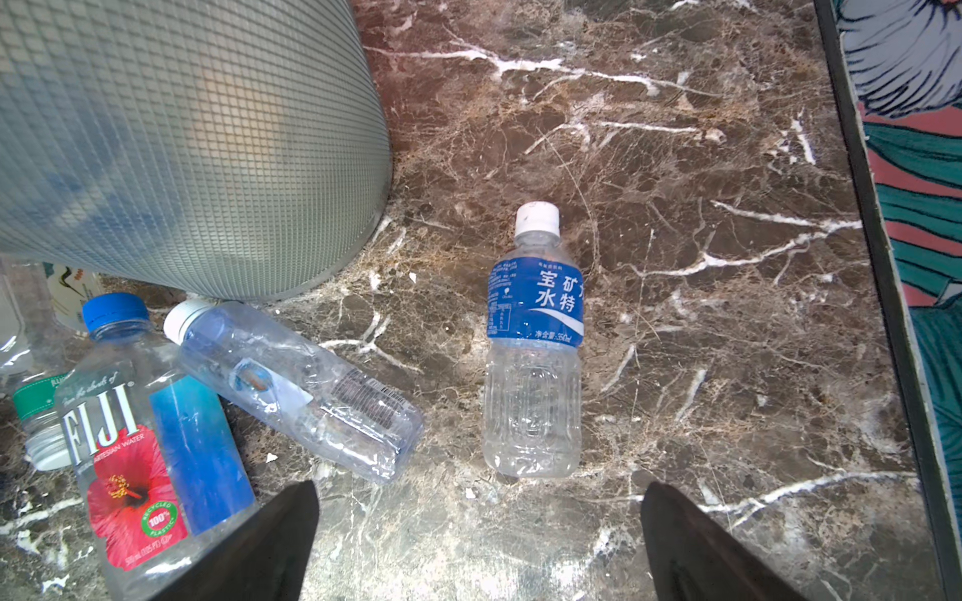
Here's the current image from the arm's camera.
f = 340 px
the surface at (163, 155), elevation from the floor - 5.5 inches
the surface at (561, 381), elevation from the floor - 2.3 inches
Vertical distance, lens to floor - 10.2 inches
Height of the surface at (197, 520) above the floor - 2.1 inches
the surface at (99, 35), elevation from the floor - 6.8 inches
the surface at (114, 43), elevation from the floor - 6.7 inches
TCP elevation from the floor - 6.3 inches
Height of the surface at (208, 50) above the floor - 6.1 inches
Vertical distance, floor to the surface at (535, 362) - 2.3 inches
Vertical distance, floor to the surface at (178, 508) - 2.4 inches
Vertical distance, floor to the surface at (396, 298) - 0.0 inches
